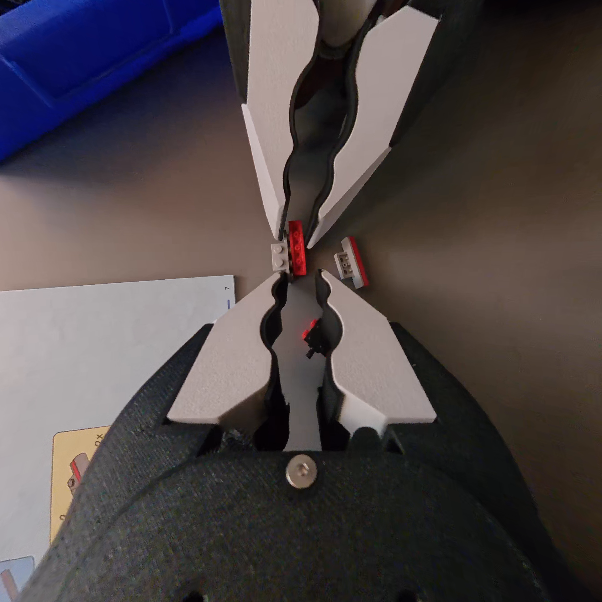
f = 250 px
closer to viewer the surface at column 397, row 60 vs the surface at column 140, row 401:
the surface at column 140, row 401
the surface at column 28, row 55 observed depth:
109 mm
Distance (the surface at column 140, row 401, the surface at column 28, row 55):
158 mm
